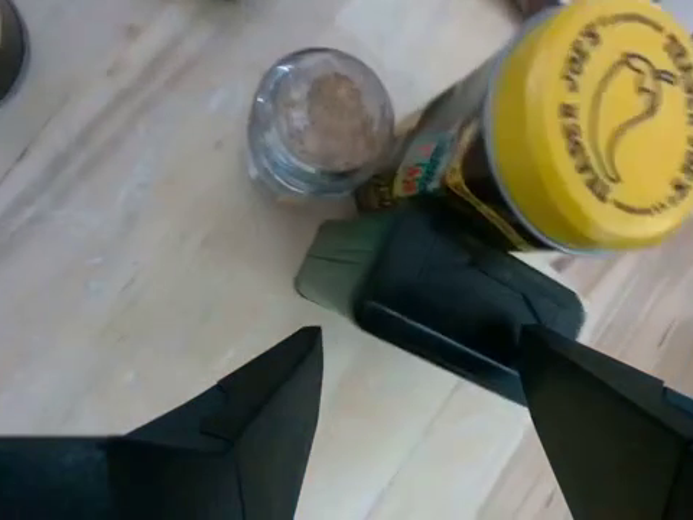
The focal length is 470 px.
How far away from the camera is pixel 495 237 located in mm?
103

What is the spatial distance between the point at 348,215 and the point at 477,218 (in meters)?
0.083

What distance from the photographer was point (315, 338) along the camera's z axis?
0.095m

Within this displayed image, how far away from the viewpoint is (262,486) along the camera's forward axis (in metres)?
0.068

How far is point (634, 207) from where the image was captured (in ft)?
0.276

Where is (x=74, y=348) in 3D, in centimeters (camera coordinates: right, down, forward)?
(-9.0, 2.9, 15.7)

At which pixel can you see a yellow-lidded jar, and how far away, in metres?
(592,122), 0.081 metres

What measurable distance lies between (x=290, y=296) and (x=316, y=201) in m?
0.037

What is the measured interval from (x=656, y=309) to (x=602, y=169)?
0.188m

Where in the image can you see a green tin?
[455,295]

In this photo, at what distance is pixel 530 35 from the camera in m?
0.085

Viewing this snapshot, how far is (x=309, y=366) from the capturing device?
9.1 cm

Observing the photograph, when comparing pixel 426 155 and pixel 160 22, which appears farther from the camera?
pixel 160 22

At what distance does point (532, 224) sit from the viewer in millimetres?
87

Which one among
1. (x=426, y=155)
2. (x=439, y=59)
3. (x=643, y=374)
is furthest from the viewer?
(x=439, y=59)

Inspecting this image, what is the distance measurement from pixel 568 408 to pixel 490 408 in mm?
135

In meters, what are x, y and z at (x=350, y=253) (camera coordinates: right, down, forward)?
(0.001, -0.002, 0.121)

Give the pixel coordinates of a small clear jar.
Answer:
(319, 122)

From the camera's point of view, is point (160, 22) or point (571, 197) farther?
point (160, 22)

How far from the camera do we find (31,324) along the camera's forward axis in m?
0.153
